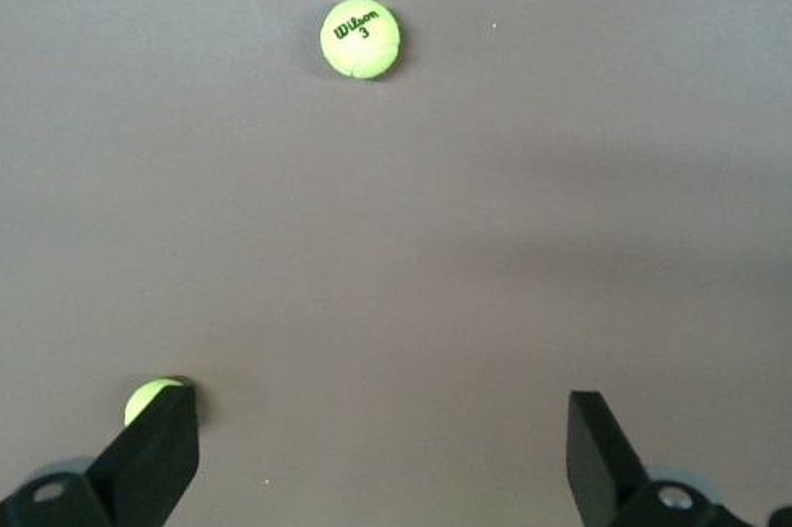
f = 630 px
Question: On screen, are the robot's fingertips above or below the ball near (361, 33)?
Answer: The robot's fingertips appear below the ball near (361, 33) in the camera image.

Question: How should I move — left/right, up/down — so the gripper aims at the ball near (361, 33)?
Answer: Lining up the fingers on the ball near (361, 33) means moving them 42 mm left and 159 mm up.

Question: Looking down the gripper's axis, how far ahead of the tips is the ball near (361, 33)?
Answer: The approach depth from the fingertips to the ball near (361, 33) is about 382 mm.

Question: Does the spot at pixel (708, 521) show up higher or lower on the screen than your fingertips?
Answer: The spot at pixel (708, 521) is lower in the photo.

